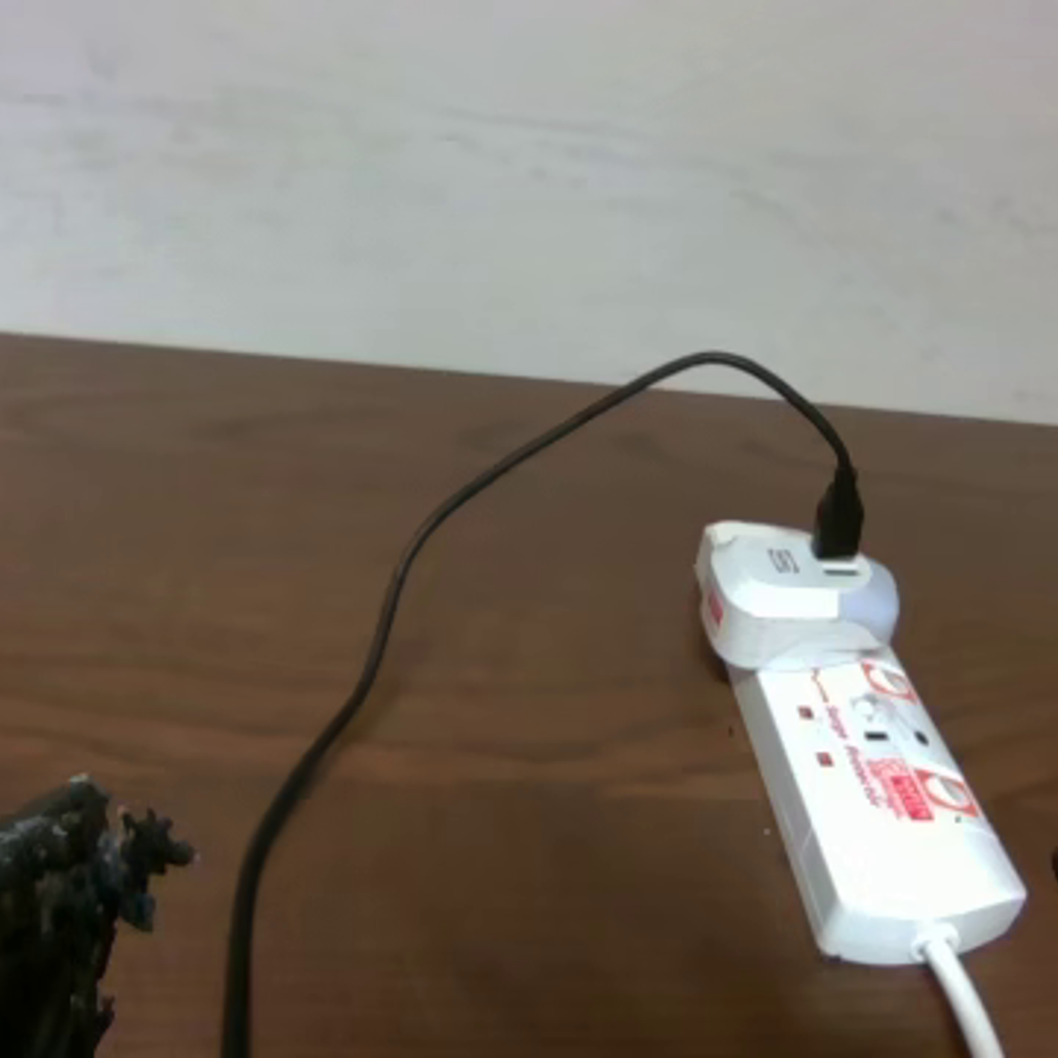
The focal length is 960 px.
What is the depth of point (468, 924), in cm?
27.5
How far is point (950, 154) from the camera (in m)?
0.57
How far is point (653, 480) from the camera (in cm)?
51.4
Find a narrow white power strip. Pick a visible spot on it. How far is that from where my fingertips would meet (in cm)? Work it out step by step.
Where the fingertips would meet: pixel (577, 875), depth ≈ 9.5 cm
Narrow white power strip: pixel (912, 886), depth ≈ 27.3 cm
Ahead = object depth - fingertip depth = 27.3 - 9.5 = 17.8 cm
Right of the fingertips ≈ 9.6 cm
Down from the fingertips ≈ 6.9 cm
Straight-line distance = sqrt(ahead^2 + right^2 + down^2) = sqrt(17.8^2 + 9.6^2 + 6.9^2) = 21.4 cm
